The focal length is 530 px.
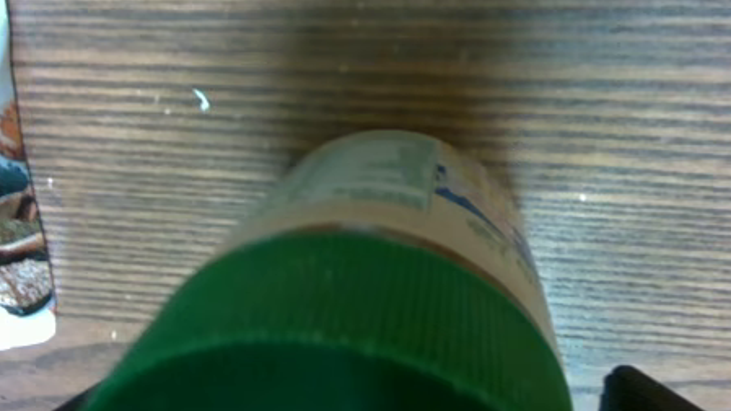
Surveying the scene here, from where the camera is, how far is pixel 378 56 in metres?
0.12

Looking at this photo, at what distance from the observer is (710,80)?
0.370 ft

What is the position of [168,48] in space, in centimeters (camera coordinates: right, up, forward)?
(-4.8, 3.9, 13.2)

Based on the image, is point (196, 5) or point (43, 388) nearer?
point (196, 5)

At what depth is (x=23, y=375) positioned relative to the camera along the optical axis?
0.599ft

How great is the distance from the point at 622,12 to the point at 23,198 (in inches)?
6.34

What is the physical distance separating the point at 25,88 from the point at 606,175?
0.494 feet

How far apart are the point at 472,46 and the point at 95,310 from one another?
0.14 m

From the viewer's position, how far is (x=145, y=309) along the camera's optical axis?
16.3 centimetres

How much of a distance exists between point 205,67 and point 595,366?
5.14 inches

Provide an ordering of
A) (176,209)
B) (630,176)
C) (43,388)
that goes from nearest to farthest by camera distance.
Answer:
(630,176) → (176,209) → (43,388)

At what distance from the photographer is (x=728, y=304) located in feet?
0.43

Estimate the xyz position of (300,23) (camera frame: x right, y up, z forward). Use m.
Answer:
(-0.015, 0.043, 0.124)

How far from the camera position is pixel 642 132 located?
11.9 cm

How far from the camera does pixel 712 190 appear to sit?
121 mm

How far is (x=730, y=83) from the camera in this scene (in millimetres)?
112

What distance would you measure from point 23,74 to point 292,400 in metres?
0.13

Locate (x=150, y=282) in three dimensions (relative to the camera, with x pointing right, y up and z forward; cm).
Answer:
(-6.3, -2.3, 15.9)

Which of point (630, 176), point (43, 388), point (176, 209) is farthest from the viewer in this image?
point (43, 388)

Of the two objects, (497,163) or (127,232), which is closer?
(497,163)

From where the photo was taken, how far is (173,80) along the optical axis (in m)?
0.14

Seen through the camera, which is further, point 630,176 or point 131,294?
point 131,294

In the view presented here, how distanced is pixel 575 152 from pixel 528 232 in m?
0.02
